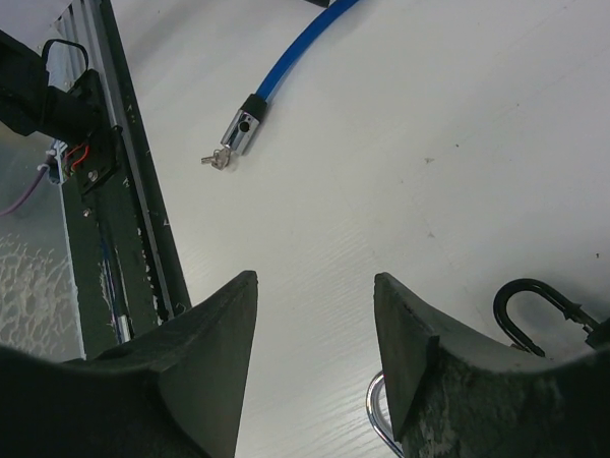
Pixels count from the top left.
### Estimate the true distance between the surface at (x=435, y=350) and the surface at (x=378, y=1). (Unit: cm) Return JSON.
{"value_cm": 38.7}

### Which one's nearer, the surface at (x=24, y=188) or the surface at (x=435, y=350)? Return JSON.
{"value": "surface at (x=435, y=350)"}

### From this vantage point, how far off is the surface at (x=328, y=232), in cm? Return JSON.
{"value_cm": 34.5}

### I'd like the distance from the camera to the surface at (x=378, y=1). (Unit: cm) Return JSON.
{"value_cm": 37.7}

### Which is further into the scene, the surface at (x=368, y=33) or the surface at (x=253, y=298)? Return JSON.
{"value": "surface at (x=368, y=33)"}

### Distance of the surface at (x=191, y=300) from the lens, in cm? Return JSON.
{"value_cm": 40.5}

